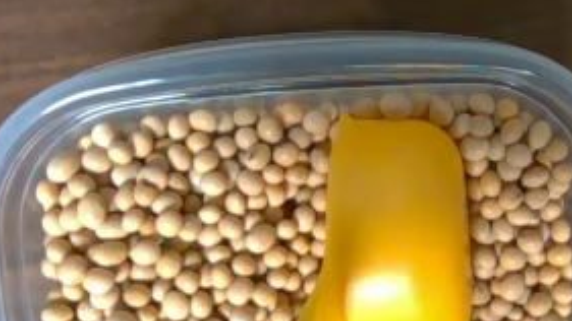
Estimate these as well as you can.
Please give distance of the point at <516, 116> from the point at <131, 236>. [inches] Use a full sentence. The distance from the point at <516, 116> to the point at <131, 236> is 3.9 in.
Depth of the point at <318, 161> from the viewer, in inches? Use a full sentence. The distance between the lens and the point at <318, 161> is 6.7 in.
depth of the point at <131, 236>
[inches] Use a full sentence. The depth at the point at <131, 236> is 6.7 in.
How far away from the viewer does the point at <296, 208> sit, in inches? Use a full sentence. The picture puts the point at <296, 208> at a depth of 6.8 in.
Give the depth of the point at <332, 228> relative to the camera. [inches] Use a full sentence. Along the camera's viewing axis, the point at <332, 228> is 6.2 in out.
